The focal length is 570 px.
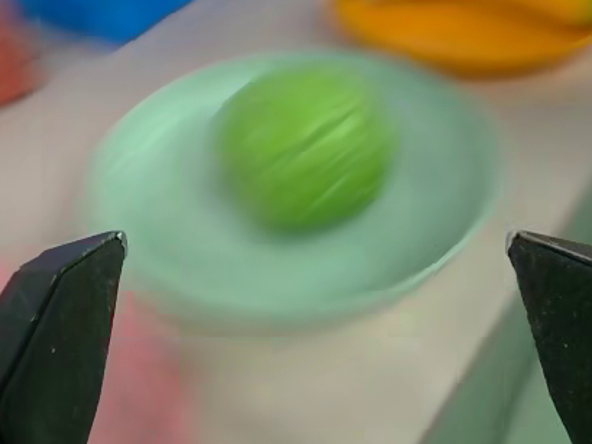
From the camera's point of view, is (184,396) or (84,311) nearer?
(84,311)

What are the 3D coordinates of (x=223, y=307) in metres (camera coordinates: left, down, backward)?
(0.029, 0.035, -0.231)

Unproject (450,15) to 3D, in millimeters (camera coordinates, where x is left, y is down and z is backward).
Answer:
(-107, -144, -401)

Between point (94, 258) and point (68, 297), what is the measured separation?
12 mm

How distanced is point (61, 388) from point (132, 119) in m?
0.258

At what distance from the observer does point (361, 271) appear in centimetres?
24.1

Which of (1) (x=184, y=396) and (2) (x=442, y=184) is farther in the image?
(2) (x=442, y=184)

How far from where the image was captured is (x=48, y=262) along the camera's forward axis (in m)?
0.080

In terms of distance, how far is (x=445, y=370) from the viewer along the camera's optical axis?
0.213m

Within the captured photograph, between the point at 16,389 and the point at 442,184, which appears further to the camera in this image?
the point at 442,184

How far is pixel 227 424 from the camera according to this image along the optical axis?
0.205 m

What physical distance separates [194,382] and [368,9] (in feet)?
1.008

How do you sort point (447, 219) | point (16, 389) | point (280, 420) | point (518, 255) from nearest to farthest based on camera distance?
point (16, 389) < point (518, 255) < point (280, 420) < point (447, 219)

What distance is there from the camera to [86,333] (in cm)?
8.1

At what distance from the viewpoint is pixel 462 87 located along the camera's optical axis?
0.338 m

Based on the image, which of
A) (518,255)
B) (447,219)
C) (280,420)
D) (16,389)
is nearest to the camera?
(16,389)

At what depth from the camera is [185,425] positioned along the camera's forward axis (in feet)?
0.673

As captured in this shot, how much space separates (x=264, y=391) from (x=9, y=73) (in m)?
0.279

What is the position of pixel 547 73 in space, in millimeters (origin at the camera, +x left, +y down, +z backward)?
(-148, -88, -342)

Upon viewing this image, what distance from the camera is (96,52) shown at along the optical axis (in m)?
0.418

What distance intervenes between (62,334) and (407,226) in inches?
7.85

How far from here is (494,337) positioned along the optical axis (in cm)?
21.7
